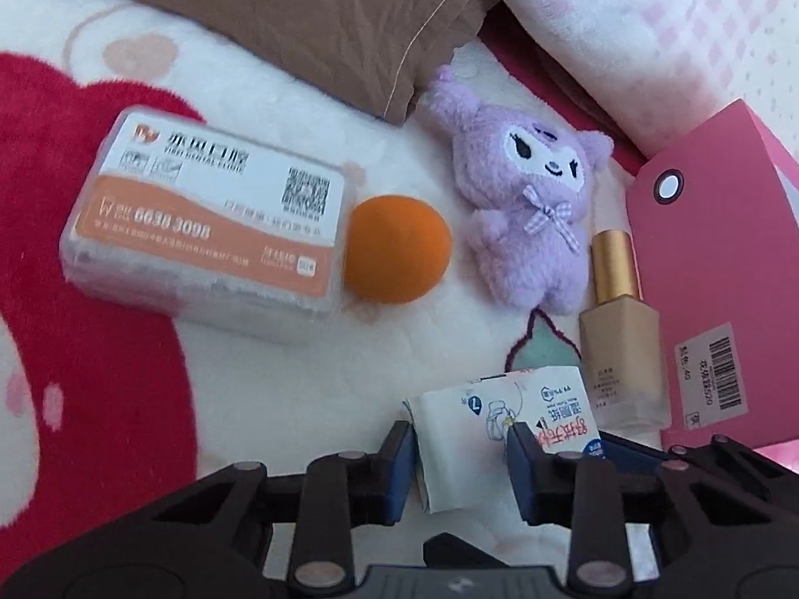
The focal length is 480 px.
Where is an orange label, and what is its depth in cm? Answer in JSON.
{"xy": [133, 216], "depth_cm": 10.9}
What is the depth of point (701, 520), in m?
0.068
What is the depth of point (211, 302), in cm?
12.5
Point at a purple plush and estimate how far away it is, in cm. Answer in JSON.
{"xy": [525, 172], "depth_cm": 20.1}
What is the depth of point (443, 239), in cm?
17.7
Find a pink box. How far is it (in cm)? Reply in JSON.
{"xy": [754, 276], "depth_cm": 21.4}
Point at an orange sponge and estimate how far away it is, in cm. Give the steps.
Pixel: (397, 241)
Edges: (394, 303), (403, 196)
Size in pixels = √((403 - 394)² + (303 - 196)²) = 107 px
Physical size ≈ 3.8 cm
Distance = focal length × physical size / size in pixels = 480 × 3.8 / 107 = 17.0 cm
